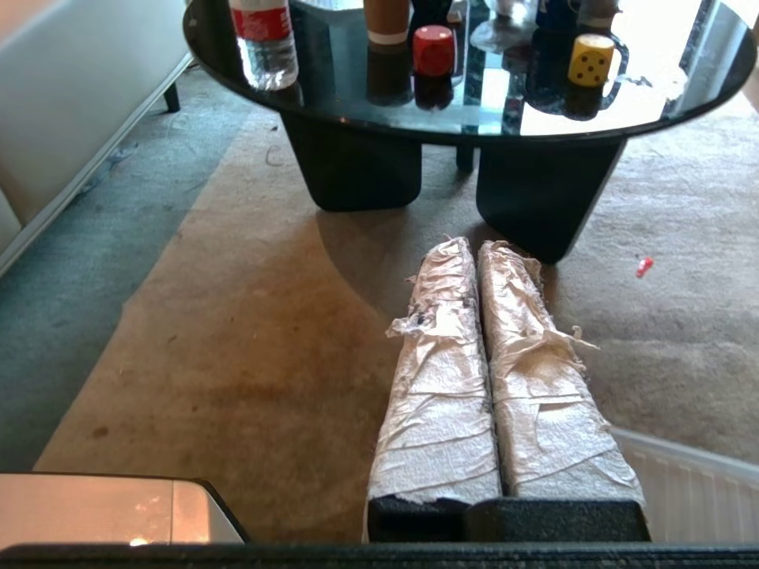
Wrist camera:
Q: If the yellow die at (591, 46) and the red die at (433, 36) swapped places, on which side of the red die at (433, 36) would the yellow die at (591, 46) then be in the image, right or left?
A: left
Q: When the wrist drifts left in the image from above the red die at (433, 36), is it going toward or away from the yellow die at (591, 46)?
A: away from
